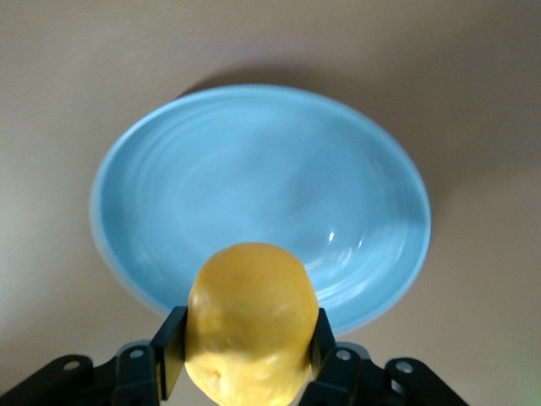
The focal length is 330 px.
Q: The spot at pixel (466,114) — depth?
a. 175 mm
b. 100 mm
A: a
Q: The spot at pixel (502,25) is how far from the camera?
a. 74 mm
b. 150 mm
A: b
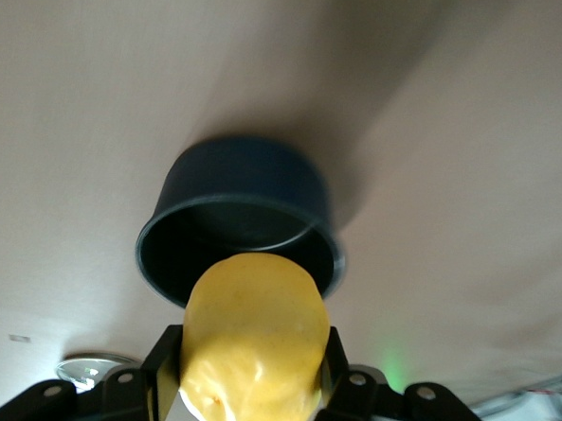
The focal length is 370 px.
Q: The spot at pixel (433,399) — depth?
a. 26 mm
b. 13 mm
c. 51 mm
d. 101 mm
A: d
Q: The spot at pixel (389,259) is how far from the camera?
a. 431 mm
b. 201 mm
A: a
